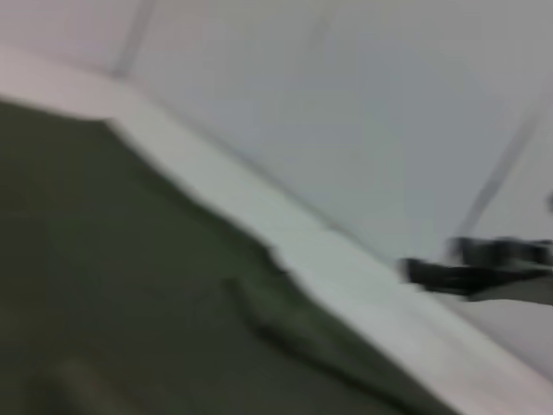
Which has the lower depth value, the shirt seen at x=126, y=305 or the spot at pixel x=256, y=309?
The shirt seen at x=126, y=305.
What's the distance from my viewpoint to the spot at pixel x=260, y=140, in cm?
108.3 centimeters.
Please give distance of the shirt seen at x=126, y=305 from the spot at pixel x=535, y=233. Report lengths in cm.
64.9 centimeters.
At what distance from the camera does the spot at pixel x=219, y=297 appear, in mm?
486 millimeters.
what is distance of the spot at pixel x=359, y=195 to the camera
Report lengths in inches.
39.0 inches.
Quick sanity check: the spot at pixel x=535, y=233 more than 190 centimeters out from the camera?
Nope.
